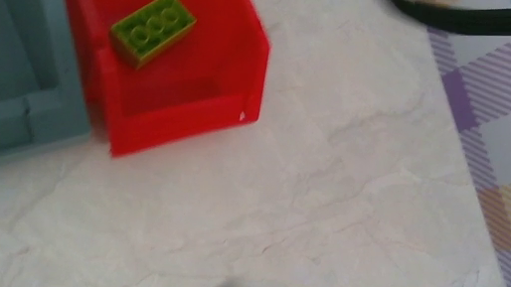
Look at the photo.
<question>If you covered the right half of this photo with your hand, would most of the small green brick at (151, 29) still be visible?</question>
<answer>Yes</answer>
<question>Would panning the wrist camera slightly left bring the small green brick at (151, 29) nearer the image centre?</question>
<answer>Yes</answer>
